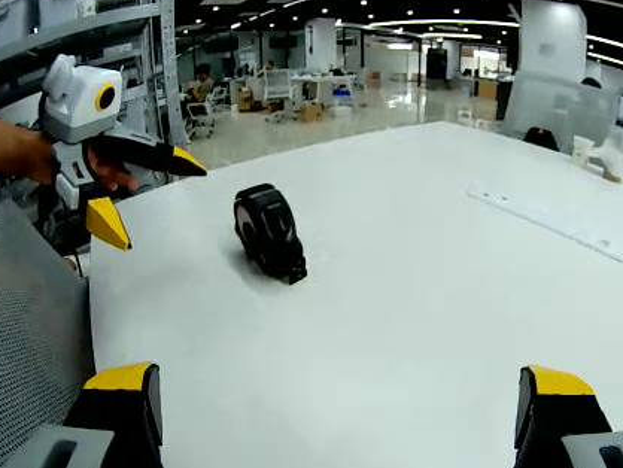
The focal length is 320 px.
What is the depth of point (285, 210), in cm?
32.0
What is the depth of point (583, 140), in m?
0.70
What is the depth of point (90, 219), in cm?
18.7
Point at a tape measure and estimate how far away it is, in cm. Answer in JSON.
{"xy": [272, 228], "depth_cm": 31.2}
